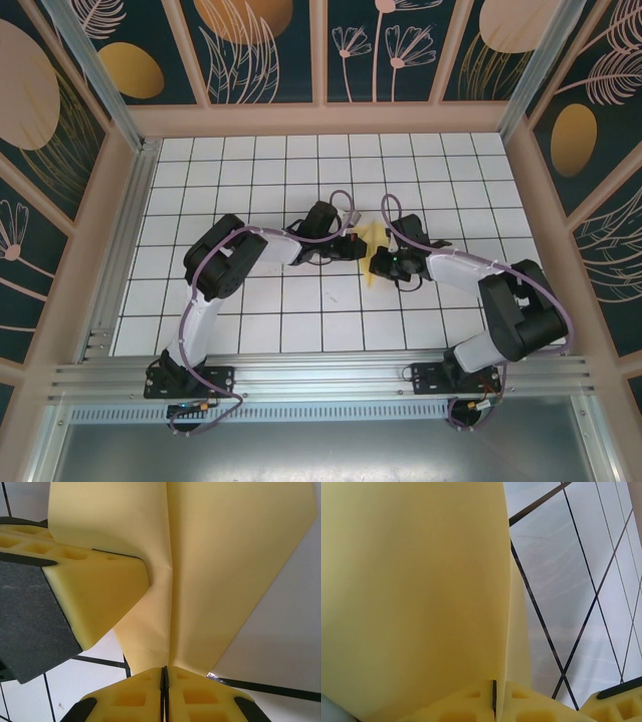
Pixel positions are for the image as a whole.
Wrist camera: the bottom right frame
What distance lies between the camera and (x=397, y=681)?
8.1 cm

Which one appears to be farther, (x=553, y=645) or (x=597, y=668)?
(x=597, y=668)

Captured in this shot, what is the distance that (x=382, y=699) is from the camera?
7.7cm

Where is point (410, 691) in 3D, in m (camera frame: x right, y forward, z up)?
(-0.022, 0.084, -0.028)

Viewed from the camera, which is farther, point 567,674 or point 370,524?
point 567,674

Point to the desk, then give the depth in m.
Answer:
[568,569], 0.193 m

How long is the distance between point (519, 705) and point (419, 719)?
0.087 feet

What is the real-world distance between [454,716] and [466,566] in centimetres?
5.8

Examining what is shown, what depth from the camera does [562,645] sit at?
17.3 cm

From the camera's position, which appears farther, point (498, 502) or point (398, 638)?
point (498, 502)

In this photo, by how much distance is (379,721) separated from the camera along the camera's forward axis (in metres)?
0.08

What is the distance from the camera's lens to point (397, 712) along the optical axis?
80mm

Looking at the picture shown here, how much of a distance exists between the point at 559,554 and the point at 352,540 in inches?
5.64

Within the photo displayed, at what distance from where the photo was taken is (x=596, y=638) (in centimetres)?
22.5

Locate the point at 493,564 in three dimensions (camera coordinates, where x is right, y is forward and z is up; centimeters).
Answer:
(0.6, 12.2, 1.7)

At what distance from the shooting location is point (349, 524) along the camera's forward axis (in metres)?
0.07

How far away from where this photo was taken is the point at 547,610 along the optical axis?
0.16 meters

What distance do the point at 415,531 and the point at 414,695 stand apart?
0.05m
